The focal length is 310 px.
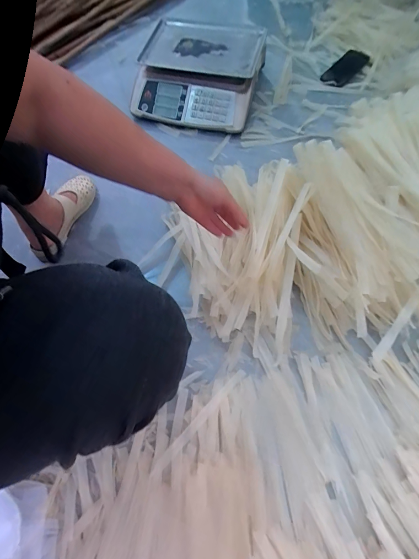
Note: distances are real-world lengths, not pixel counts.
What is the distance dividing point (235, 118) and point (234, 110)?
0.021 m

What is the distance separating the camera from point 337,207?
2.055ft

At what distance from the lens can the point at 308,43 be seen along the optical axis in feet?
3.361

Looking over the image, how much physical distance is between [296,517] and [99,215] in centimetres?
77.6

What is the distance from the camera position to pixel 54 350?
235 mm

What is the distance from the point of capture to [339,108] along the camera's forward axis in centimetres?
92.9

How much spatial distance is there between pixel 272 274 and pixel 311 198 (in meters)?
0.174

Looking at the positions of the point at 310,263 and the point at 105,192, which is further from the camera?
the point at 105,192

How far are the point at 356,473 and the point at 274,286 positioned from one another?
1.160 ft

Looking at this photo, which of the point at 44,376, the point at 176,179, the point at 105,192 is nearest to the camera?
the point at 44,376

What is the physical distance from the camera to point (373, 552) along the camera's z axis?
1.537 ft

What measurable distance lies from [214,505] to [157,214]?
61.0 cm

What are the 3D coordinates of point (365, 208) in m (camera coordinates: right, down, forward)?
(0.305, -0.138, 0.613)

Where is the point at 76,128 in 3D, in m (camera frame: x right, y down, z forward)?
(-0.153, -0.175, 0.363)

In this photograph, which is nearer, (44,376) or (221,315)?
(44,376)

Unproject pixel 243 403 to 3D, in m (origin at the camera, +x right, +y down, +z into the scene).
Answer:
(0.065, 0.236, 0.598)

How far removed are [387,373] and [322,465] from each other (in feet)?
0.676

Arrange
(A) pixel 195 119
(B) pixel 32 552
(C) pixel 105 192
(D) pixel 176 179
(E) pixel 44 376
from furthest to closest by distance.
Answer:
(A) pixel 195 119 → (C) pixel 105 192 → (B) pixel 32 552 → (D) pixel 176 179 → (E) pixel 44 376

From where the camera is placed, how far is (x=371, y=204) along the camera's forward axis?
2.034 feet

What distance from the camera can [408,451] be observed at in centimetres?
53.9

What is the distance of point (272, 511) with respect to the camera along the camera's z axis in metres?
0.500

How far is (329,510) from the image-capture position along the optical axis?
508 millimetres
